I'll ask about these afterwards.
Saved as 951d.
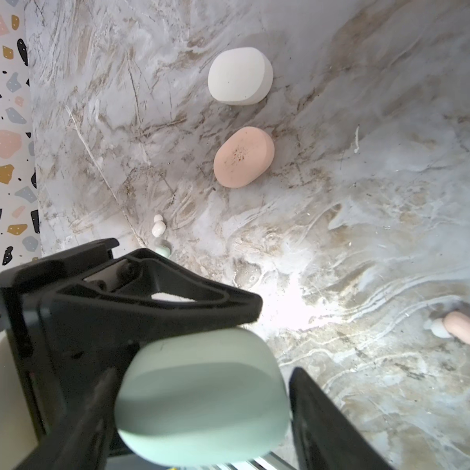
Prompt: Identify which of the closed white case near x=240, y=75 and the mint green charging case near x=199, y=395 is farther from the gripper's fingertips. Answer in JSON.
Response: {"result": "closed white case"}

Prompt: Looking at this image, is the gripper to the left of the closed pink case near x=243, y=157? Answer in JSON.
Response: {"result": true}

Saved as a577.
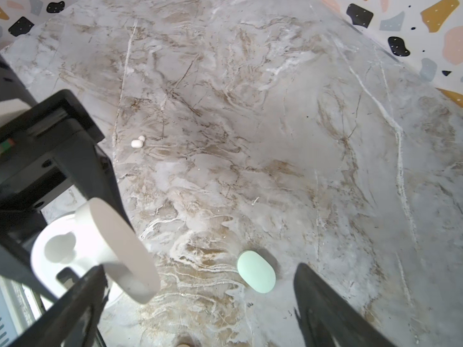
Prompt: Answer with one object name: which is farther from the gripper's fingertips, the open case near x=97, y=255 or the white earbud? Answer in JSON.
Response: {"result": "white earbud"}

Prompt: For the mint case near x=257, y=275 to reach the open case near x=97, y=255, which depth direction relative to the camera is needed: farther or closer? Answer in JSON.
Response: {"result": "closer"}

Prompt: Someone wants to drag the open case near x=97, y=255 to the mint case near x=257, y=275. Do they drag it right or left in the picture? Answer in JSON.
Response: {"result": "right"}

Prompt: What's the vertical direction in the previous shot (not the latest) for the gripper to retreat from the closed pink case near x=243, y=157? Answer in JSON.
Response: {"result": "down"}

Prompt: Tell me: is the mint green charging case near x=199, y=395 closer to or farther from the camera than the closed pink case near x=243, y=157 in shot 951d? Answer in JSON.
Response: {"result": "closer"}

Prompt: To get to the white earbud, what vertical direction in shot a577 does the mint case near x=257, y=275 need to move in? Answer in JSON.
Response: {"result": "up"}

